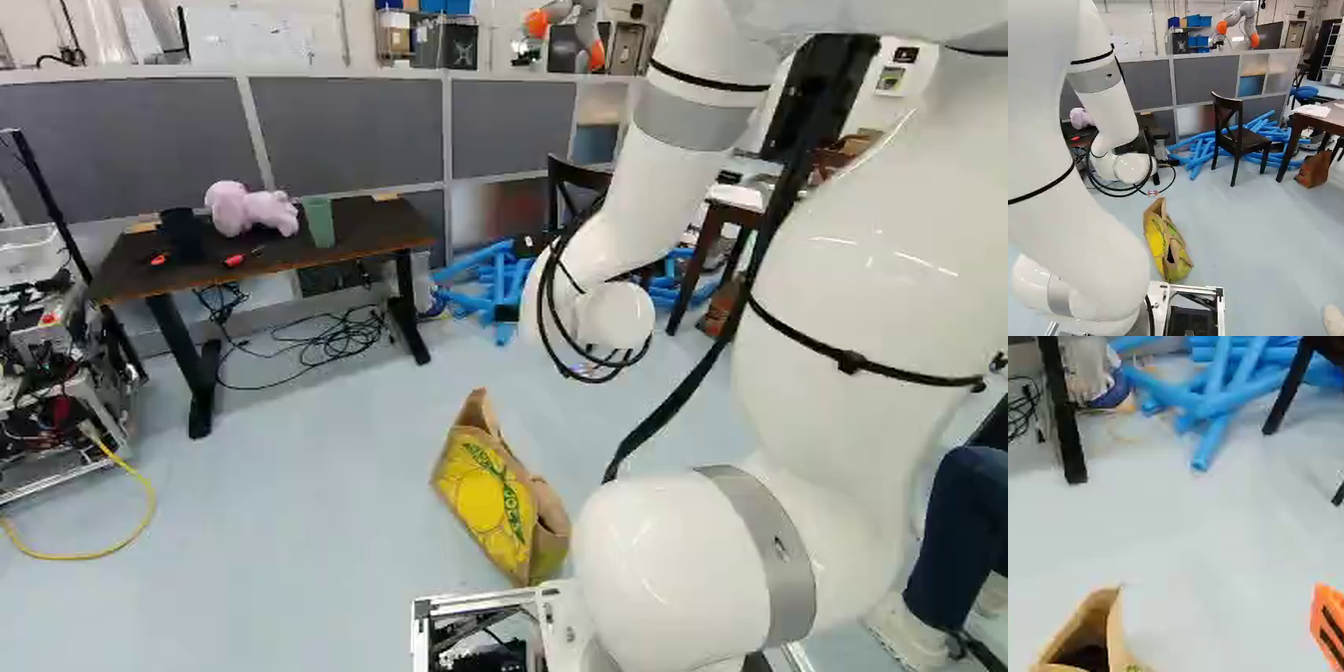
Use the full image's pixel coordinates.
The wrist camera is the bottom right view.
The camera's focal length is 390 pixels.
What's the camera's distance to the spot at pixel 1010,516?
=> 113.4 centimeters.
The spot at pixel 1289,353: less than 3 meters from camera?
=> Yes.
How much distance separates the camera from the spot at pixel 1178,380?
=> 156.7 centimeters.
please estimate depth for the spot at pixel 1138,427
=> 139.6 centimeters.
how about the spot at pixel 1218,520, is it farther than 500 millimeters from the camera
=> Yes.
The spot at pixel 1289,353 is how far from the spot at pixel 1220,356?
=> 27.4 centimeters.
